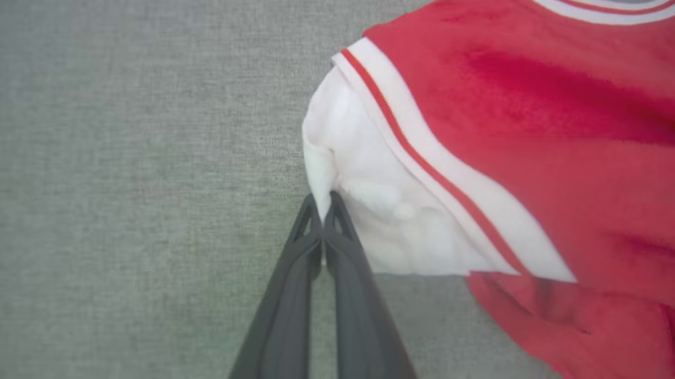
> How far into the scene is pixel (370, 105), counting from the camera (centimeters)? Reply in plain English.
Measured from the camera, pixel (370, 105) is 11.0 centimeters away.
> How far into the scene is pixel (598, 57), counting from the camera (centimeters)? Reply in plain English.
Measured from the camera, pixel (598, 57) is 10.9 centimeters away.
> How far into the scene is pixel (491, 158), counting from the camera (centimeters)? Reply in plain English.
Measured from the camera, pixel (491, 158) is 10.8 centimeters away.
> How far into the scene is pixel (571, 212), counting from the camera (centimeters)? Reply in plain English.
Measured from the camera, pixel (571, 212) is 9.8 centimeters away.
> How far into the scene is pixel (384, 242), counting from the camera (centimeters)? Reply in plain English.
Measured from the camera, pixel (384, 242) is 10.3 centimeters away.
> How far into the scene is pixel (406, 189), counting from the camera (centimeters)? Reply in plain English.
Measured from the camera, pixel (406, 189) is 10.5 centimeters away.
